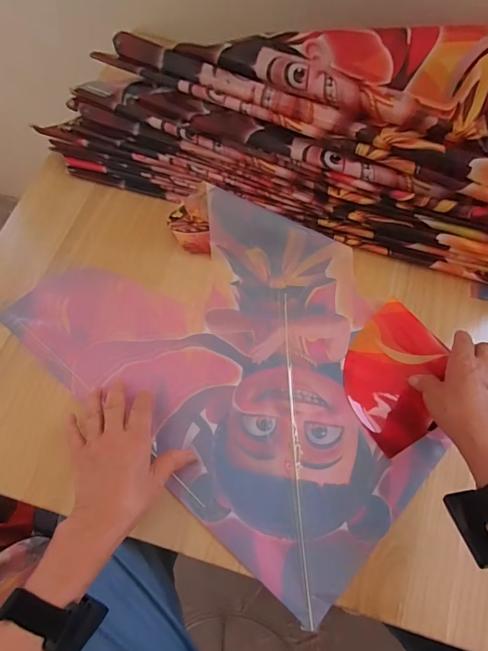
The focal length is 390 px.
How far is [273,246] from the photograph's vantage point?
55.4 centimetres

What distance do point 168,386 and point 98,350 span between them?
0.10 metres

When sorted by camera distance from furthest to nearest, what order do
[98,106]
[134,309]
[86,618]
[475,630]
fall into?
[98,106] > [134,309] > [475,630] > [86,618]

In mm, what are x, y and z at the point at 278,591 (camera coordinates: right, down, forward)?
(36, 280, 369)

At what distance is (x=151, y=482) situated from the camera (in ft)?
1.19

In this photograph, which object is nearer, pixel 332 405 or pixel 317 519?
pixel 317 519

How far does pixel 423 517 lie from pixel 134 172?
0.59m

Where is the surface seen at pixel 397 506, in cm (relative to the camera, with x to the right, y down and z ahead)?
(17.7, 20.9, 41.6)

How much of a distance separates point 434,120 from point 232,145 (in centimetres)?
25.6

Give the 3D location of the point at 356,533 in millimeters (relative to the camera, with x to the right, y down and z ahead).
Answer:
(127, 235, 402)

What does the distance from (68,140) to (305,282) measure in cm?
39.9

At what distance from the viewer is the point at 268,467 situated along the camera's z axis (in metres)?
0.43

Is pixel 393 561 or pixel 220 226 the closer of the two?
pixel 393 561

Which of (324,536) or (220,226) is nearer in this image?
(324,536)

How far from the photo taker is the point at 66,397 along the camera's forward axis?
1.524 feet

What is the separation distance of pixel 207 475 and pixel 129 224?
37.2 cm

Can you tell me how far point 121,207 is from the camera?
1.969 ft

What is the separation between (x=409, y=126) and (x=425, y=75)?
0.301 feet

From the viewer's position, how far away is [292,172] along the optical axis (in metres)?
0.56

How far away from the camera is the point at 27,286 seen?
1.741 ft

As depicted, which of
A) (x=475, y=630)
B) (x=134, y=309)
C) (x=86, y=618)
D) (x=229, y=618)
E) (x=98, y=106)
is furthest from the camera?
(x=229, y=618)

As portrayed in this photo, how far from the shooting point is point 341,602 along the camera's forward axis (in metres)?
0.37

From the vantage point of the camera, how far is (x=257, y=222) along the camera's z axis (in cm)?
55.0
